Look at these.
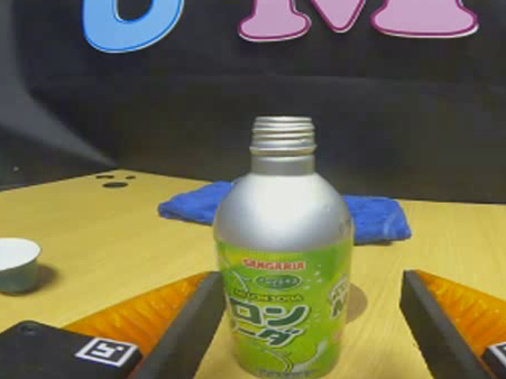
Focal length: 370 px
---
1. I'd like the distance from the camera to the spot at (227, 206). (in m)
Approx. 0.17 m.
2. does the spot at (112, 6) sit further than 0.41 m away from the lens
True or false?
True.
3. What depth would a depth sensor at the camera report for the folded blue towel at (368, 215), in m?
Approx. 0.46 m.
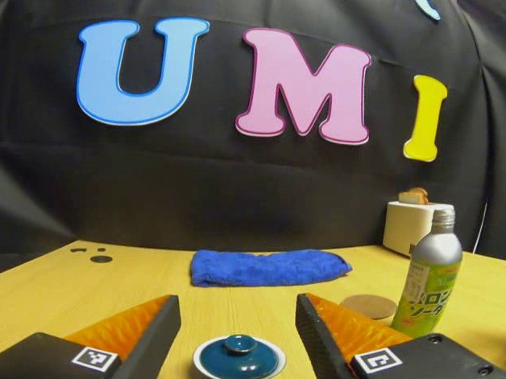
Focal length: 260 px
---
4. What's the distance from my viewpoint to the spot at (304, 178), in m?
Approx. 0.61 m.
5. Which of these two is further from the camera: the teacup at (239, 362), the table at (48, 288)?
The table.
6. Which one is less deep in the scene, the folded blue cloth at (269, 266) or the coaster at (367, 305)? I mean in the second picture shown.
The coaster.
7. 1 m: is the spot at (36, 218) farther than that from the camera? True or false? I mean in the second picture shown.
False.
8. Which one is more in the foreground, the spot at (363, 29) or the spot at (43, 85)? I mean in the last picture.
The spot at (43, 85).
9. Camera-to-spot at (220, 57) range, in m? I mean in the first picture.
Approx. 0.61 m.
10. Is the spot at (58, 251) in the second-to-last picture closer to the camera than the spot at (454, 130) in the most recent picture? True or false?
True.
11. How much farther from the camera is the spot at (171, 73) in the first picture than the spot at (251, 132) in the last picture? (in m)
0.09 m.
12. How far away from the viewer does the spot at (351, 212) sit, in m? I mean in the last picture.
Approx. 0.66 m.
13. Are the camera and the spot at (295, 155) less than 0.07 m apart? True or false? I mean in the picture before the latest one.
False.
